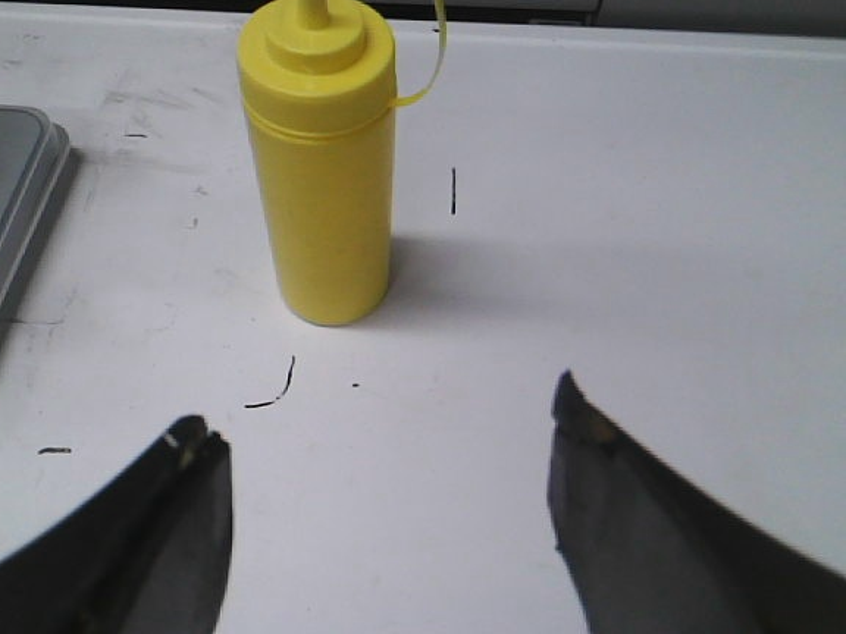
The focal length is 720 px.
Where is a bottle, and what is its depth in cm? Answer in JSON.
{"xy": [315, 47], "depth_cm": 25.7}
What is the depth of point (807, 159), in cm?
45.9
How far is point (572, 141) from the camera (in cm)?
46.8
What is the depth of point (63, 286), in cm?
40.1
